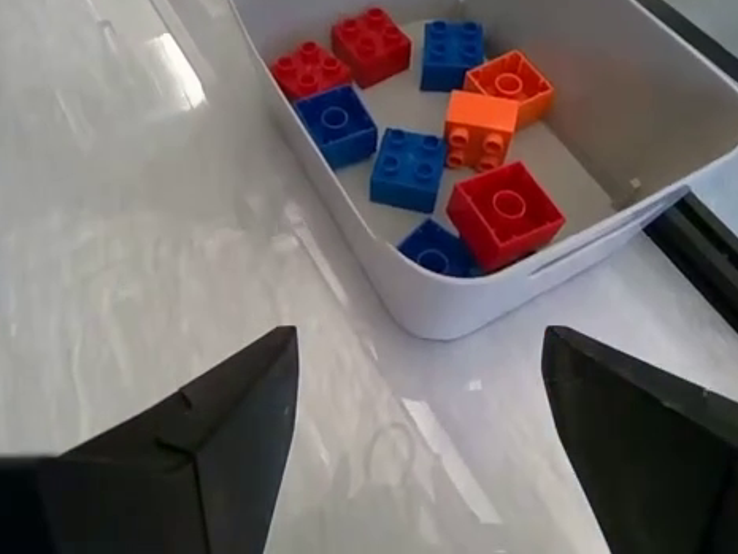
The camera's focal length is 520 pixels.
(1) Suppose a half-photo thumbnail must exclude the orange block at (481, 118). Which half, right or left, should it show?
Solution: left
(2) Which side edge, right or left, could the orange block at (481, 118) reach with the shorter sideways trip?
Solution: right
